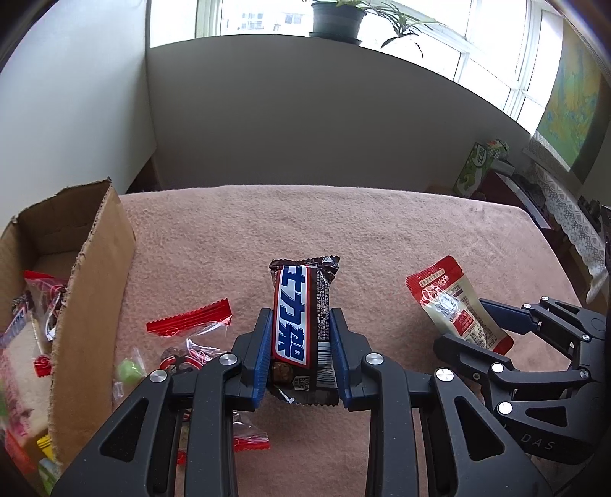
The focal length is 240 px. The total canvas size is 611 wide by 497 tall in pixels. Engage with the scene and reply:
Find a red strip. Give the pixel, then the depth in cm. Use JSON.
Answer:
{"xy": [190, 317], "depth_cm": 11.9}

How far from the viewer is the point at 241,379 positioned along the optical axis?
0.072 m

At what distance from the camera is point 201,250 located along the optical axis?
17.3 cm

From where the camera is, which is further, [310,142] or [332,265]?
[310,142]

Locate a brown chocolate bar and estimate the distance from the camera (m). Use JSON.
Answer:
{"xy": [294, 306], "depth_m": 0.115}

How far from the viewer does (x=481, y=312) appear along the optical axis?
136 mm

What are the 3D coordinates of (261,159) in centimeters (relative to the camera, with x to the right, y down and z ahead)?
(-11.9, -28.0, 65.5)

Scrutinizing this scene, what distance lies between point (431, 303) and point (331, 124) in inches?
24.24

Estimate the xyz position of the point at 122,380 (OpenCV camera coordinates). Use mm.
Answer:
(-110, 78, 97)

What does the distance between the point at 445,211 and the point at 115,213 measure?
340mm

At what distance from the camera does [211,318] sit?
0.119 metres

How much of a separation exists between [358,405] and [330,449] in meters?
0.062

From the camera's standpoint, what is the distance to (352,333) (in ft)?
0.313

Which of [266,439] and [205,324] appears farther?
[205,324]

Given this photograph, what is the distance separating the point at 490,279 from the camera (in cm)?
19.1

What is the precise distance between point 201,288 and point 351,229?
13.6 cm

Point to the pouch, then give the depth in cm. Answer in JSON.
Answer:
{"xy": [446, 294], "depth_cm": 14.4}

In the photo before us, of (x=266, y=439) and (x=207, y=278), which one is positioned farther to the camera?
(x=207, y=278)

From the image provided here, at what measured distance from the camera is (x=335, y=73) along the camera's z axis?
47.9cm

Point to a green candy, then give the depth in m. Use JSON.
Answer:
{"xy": [127, 373], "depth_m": 0.097}

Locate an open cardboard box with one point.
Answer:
(91, 275)

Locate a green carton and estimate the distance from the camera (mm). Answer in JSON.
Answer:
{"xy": [481, 164], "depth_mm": 650}

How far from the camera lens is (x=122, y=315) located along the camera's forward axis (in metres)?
0.127
